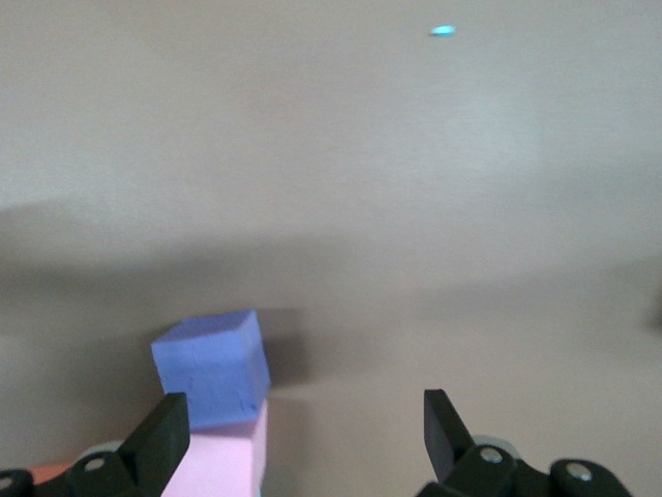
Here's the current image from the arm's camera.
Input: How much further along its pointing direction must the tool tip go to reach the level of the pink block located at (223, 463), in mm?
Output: ~92 millimetres
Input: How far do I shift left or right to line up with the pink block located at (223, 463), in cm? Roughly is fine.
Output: Left by 6 centimetres
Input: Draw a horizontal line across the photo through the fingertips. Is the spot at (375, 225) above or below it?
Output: Above
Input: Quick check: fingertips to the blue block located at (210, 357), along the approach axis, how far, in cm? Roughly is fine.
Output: ~9 centimetres
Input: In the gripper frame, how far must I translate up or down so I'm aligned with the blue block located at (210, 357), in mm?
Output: Down by 20 millimetres
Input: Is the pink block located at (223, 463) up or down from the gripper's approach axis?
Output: Down
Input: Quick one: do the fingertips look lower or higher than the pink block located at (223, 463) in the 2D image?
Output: Higher
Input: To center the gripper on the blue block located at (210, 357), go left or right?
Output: Left
